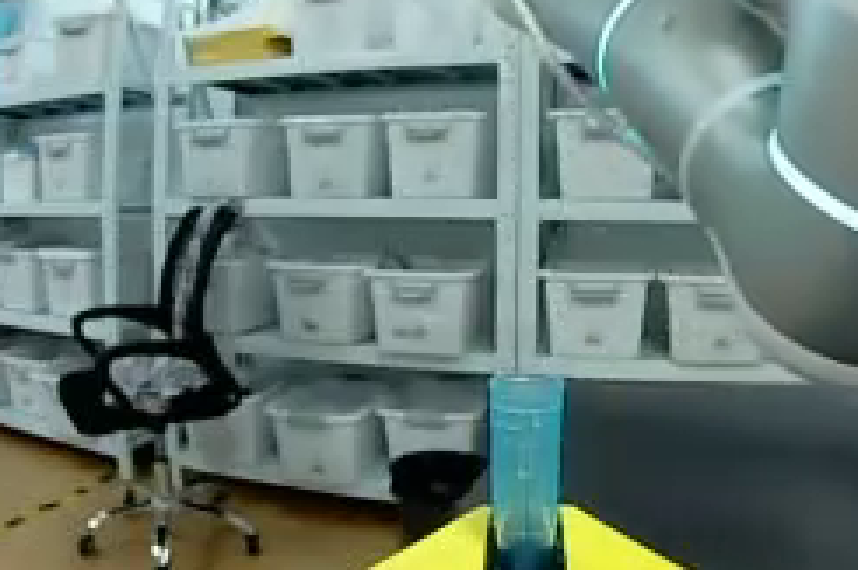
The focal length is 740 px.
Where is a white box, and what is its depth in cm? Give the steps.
Pixel: (439, 148)
Edge pixels: (390, 153), (492, 153)
Span in the image = 492 - 390 = 102 px
Actual span ≈ 28.5 cm
Distance = focal length * actual span / span in the image = 740 * 28.5 / 102 = 206.8 cm
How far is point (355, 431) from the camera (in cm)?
203.4
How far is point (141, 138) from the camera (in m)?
2.382
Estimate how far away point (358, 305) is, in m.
2.029
